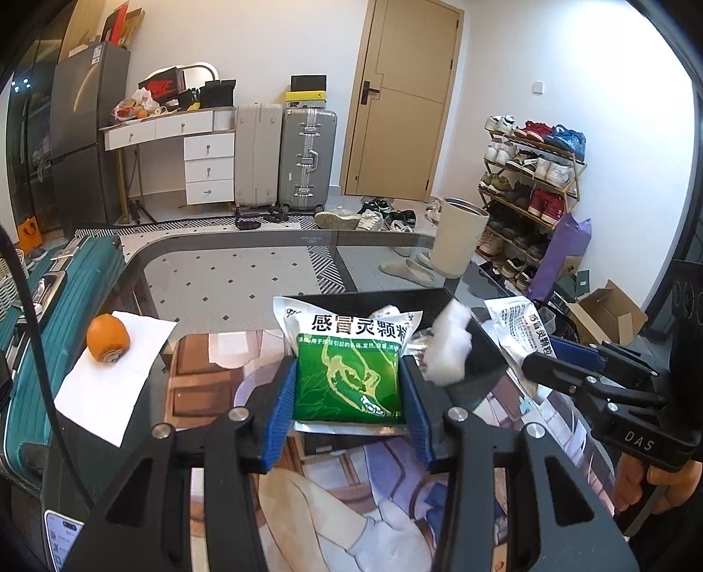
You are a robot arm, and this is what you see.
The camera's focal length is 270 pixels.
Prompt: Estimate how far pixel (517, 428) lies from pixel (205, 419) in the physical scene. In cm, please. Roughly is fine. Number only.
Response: 31

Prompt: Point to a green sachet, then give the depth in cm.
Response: (347, 374), 11 cm

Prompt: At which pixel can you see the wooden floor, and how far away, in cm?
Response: not in frame

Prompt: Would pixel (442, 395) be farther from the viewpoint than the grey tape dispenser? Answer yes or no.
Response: not visible

